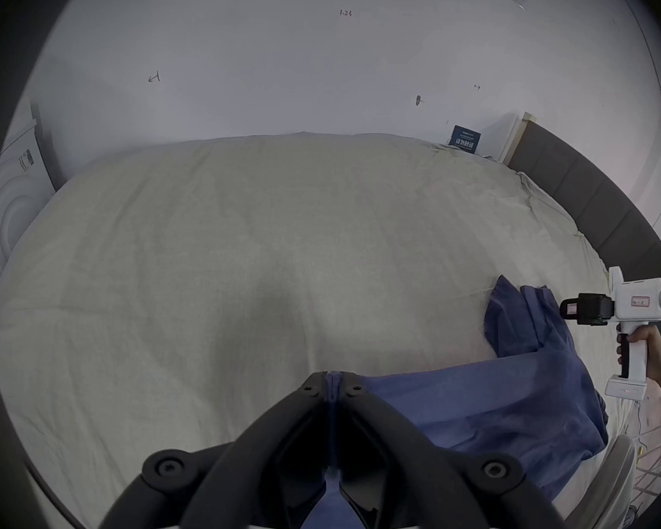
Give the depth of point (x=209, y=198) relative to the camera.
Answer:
approx. 39.4 cm
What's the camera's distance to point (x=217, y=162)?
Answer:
approx. 51.1 cm
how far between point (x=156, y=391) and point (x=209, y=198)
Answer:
approx. 34.4 cm
